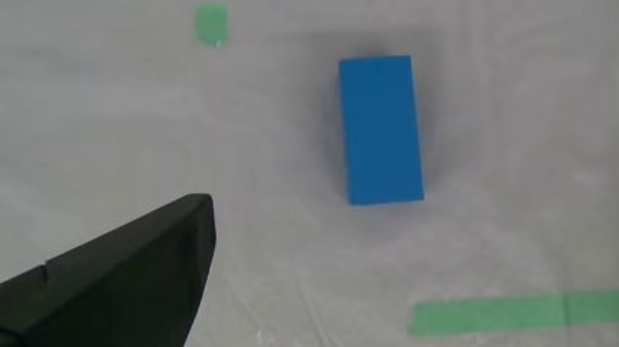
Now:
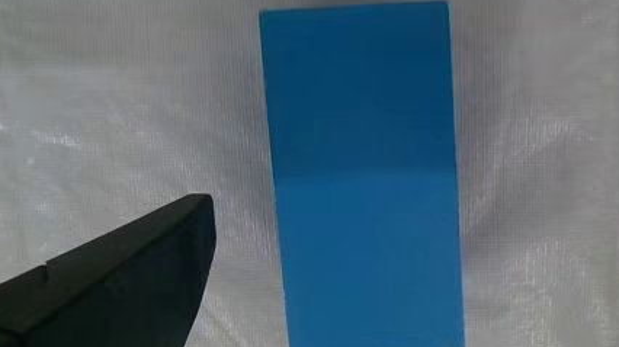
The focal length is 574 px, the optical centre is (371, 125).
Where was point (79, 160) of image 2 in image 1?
[247, 137]
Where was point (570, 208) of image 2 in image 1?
[474, 157]
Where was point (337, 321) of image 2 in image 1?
[371, 182]
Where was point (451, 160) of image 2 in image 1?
[414, 115]
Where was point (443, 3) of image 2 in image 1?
[409, 56]
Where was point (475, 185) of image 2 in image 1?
[429, 146]
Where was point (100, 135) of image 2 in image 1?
[258, 125]
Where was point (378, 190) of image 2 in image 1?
[386, 127]
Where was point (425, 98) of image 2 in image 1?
[402, 91]
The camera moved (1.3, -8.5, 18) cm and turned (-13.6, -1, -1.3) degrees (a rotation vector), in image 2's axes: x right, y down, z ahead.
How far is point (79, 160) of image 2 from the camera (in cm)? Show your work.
In image 1: (247, 137)
Lens distortion: small
Corrected for the turn = (247, 137) rotated by (13.6, 1, 1.3) degrees = (256, -4)
Shift in x = 256 - 79 = 177 px
Pixels from centre = 256 - 371 = -115 px
Depth = (focal length * move right - pixels from centre * move ahead) / shift = (574 * 1.3 - (-115) * 18) / 177 = (746.2 - (-2070)) / 177 = 2816.2 / 177 = 15.9 cm
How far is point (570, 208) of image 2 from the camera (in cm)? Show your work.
In image 1: (474, 157)
Lens distortion: small
Corrected for the turn = (474, 157) rotated by (13.6, 1, 1.3) degrees = (487, 22)
Shift in y = 22 - 208 = -186 px
Pixels from centre = 22 - 125 = -103 px
Depth = (focal length * move down - pixels from centre * move ahead) / shift = (574 * (-8.5) - (-103) * 18) / (-186) = (-4879 - (-1854)) / (-186) = -3025 / (-186) = 16.3 cm
